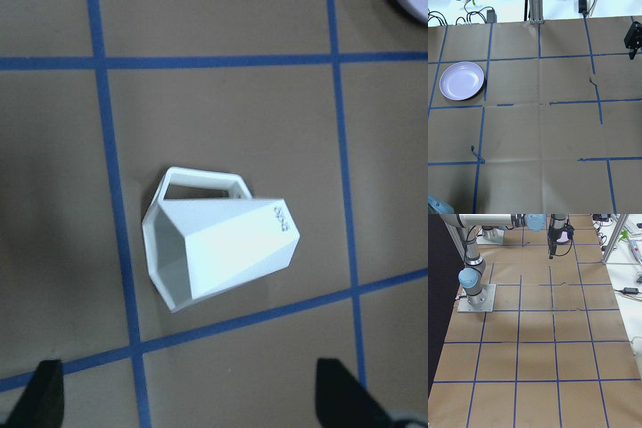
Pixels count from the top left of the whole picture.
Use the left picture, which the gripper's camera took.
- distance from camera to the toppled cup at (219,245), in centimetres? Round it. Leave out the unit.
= 30
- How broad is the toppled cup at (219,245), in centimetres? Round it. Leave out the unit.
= 11
